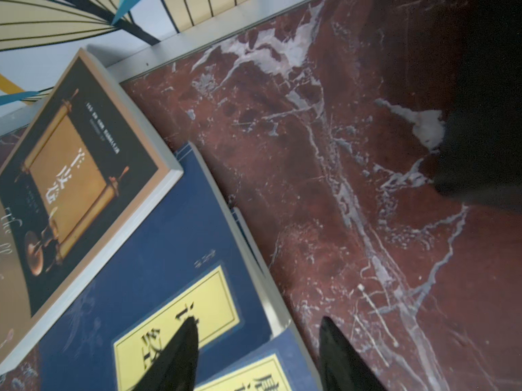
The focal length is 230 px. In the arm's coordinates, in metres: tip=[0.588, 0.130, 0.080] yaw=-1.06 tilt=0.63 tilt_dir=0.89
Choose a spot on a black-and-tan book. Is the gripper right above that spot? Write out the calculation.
Black-and-tan book: pixel (90, 170)
Where the gripper would land: (266, 314)
Error right in the picture ≈ -0.138 m
Error up in the picture ≈ 0.077 m
Picture right, in the arm's axes = (cos(yaw), sin(yaw)) = (cos(-1.06), sin(-1.06)) = (0.489, -0.872)
Picture up, in the arm's axes = (-sin(yaw), cos(yaw)) = (0.872, 0.489)
Move = error right × picture right + error up × picture up = -0.138 × (0.489, -0.872) + 0.077 × (0.872, 0.489) = (0.000, 0.158) m
Target = tip + move = (0.588, 0.130) + (0.000, 0.158) = (0.588, 0.288) m
Length of the move = √(0.000² + 0.158²) = 0.158 m
Lined up (within 0.02 m)? 0.158 ≥ 0.02, so no
